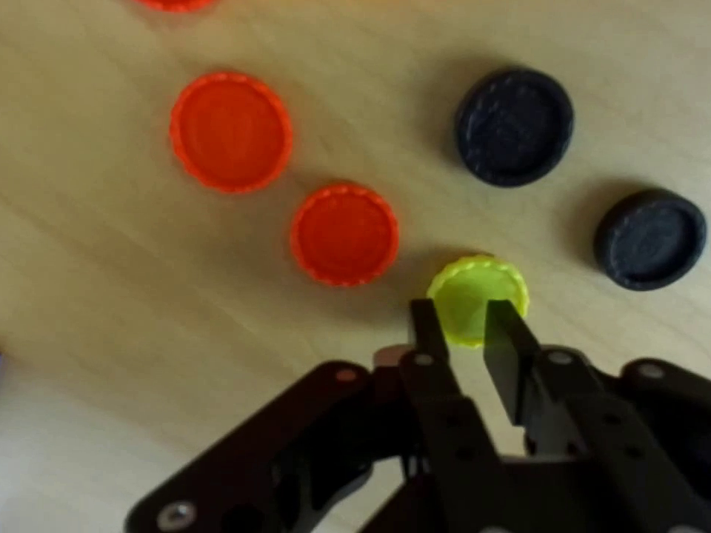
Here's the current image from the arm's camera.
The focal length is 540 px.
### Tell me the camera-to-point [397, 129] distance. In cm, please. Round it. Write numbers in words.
Fifteen centimetres

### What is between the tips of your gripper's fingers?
A yellow disc with a ridged edge is between the fingertips.

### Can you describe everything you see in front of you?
I see several round, ridged discs spread out on a pale wood-like surface: some orange-red, two black and one yellow. My dark gripper reaches in from the bottom, with its fingers at the yellow disc. Another orange-red disc is cut off at the top edge, and a small bit of something purplish shows at the left edge.

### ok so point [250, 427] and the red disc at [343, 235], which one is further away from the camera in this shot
The red disc at [343, 235]

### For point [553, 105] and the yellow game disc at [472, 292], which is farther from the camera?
The yellow game disc at [472, 292]

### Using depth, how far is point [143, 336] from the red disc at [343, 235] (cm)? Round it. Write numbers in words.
Eight centimetres

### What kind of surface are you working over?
I'm working over a flat, light-coloured surface that looks like pale wood.

